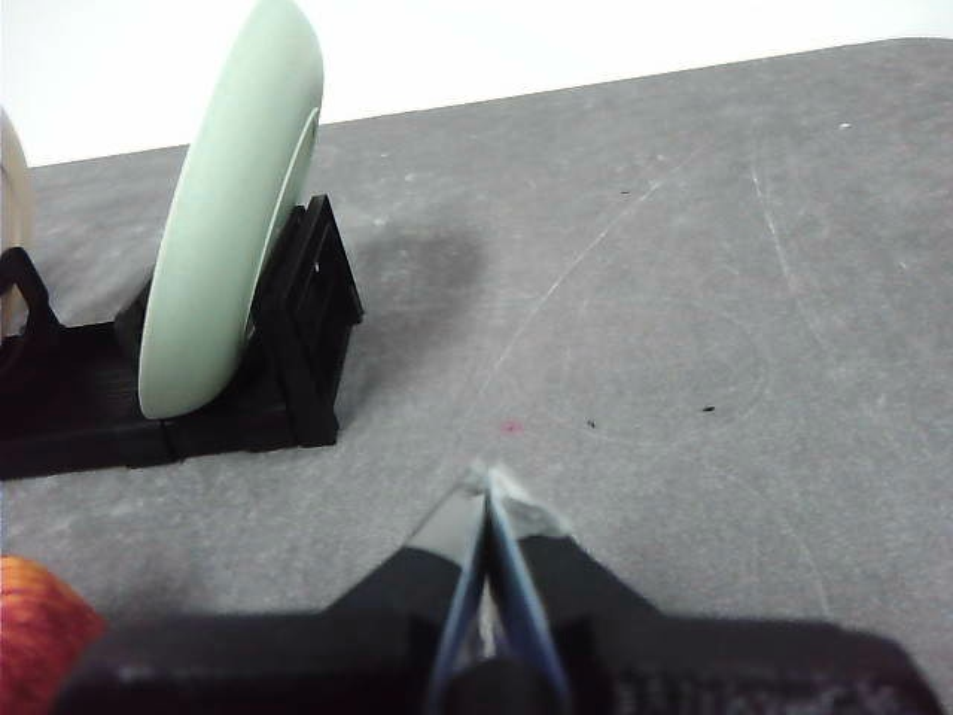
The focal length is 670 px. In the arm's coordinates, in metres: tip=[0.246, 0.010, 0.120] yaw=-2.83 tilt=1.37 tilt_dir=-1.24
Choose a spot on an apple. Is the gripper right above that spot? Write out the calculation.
Apple: pixel (48, 624)
Where the gripper would land: below the picture
Gap right in the picture ≈ -0.129 m
Gap up in the picture ≈ 0.018 m
Picture right, in the arm's axes = (cos(yaw), sin(yaw)) = (cos(-2.83), sin(-2.83)) = (-0.952, -0.307)
Picture up, in the arm's axes = (-sin(yaw), cos(yaw)) = (0.307, -0.952)
Move = gap right * picture right + gap up * picture up = -0.129 * (-0.952, -0.307) + 0.018 * (0.307, -0.952) = (0.128, 0.022) m
Goal = tip + move = (0.246, 0.010) + (0.128, 0.022) = (0.374, 0.032) m
Length of the move = sqrt(0.128^2 + 0.022^2) = 0.130 m
Lined up (within 0.02 m)? 0.130 >= 0.02, so no
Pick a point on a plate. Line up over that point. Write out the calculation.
Plate: pixel (246, 164)
Where the gripper would land: below the picture
Gap right in the picture ≈ -0.080 m
Gap up in the picture ≈ 0.133 m
Picture right, in the arm's axes = (cos(yaw), sin(yaw)) = (cos(-2.83), sin(-2.83)) = (-0.952, -0.307)
Picture up, in the arm's axes = (-sin(yaw), cos(yaw)) = (0.307, -0.952)
Move = gap right * picture right + gap up * picture up = -0.080 * (-0.952, -0.307) + 0.133 * (0.307, -0.952) = (0.117, -0.102) m
Goal = tip + move = (0.246, 0.010) + (0.117, -0.102) = (0.363, -0.092) m
Length of the move = sqrt(0.117^2 + (-0.102)^2) = 0.155 m
Lined up already (within 0.02 m)? 0.155 >= 0.02, so no
